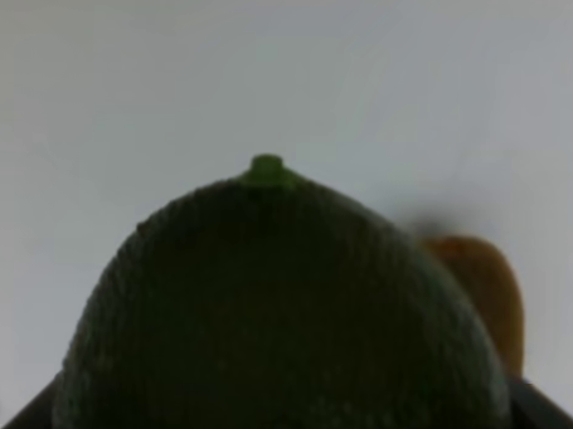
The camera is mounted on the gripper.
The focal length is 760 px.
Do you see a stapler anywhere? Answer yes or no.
no
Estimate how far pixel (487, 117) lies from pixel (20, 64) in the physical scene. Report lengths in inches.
6.7 inches
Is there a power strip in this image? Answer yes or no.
no
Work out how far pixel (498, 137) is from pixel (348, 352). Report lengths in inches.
9.1 inches
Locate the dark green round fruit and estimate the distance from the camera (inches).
(281, 341), 3.1 inches
